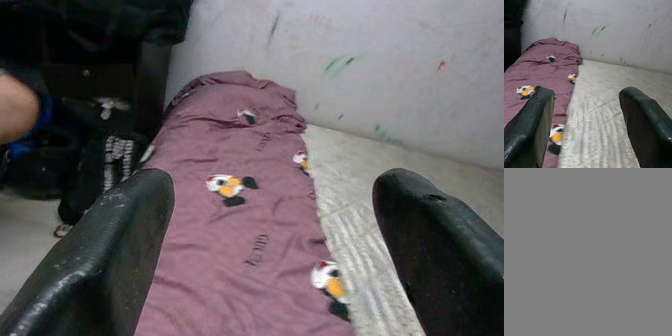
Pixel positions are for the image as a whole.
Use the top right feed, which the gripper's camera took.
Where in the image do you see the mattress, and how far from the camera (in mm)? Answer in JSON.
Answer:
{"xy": [604, 106], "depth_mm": 774}

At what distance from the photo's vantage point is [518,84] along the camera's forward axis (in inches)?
30.67

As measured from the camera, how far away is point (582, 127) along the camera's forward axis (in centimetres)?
61.6

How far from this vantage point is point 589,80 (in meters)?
1.007

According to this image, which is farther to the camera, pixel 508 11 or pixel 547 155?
pixel 508 11

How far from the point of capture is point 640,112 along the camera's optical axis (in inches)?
2.98

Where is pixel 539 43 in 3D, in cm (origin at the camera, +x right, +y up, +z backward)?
(-42.4, 35.1, -122.9)

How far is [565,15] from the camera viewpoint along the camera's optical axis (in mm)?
1213

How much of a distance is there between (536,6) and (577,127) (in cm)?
107.8

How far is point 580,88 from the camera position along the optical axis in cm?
89.0

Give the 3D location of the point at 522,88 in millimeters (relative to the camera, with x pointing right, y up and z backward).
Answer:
(-354, -26, -755)

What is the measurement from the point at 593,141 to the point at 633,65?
1.016 metres

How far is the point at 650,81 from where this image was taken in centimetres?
119.2

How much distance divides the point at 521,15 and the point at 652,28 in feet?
3.490

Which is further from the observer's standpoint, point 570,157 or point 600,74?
point 600,74

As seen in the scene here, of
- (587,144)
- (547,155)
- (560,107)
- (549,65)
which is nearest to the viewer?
(547,155)

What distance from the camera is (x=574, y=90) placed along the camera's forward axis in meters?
0.853

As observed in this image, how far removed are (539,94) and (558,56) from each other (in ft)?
3.609
